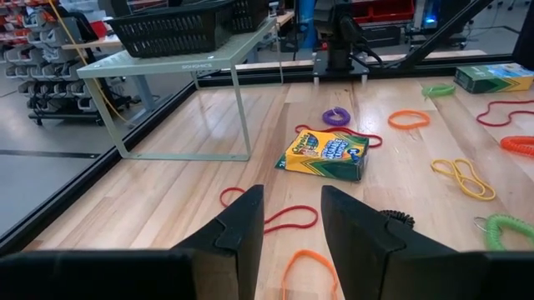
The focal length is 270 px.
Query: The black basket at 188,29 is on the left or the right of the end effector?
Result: left
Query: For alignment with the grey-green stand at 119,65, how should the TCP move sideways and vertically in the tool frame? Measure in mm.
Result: left: 214 millimetres / up: 42 millimetres
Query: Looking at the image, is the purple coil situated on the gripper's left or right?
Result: right
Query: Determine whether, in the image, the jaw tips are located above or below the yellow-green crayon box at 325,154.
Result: below
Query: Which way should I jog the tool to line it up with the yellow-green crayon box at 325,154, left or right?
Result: right
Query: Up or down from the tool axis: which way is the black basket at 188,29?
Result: up
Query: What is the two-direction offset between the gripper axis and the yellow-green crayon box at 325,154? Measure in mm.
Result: right: 63 millimetres / down: 68 millimetres
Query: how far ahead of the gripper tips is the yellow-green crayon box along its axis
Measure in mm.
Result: about 236 millimetres
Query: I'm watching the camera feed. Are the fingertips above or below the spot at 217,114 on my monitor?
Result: below
